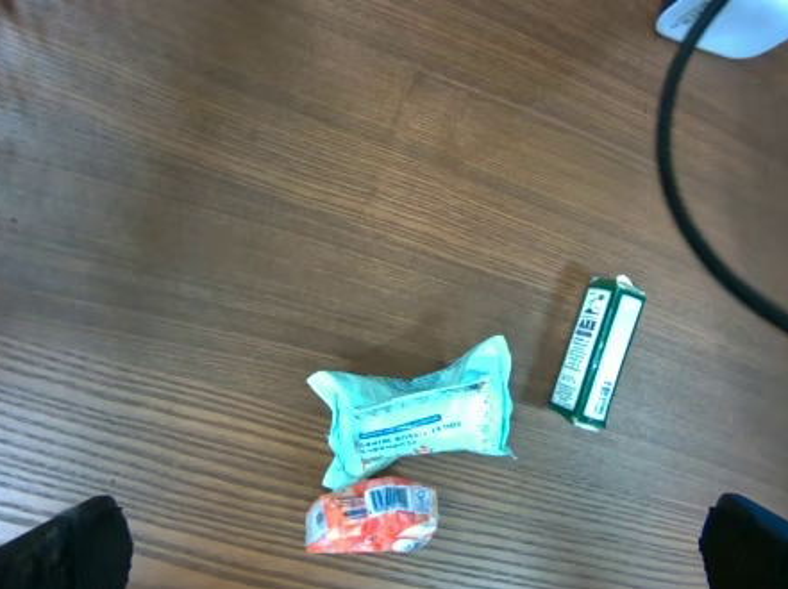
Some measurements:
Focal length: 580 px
**Question:** How broad is the orange packet located at (x=372, y=518)? Tell me briefly.
**Answer:** The orange packet located at (x=372, y=518) measures 0.041 m across.

**Question:** how big is the orange packet located at (x=372, y=518) lengthwise
Tell me briefly.
**Answer:** Tip to tip, the orange packet located at (x=372, y=518) measures about 0.074 m.

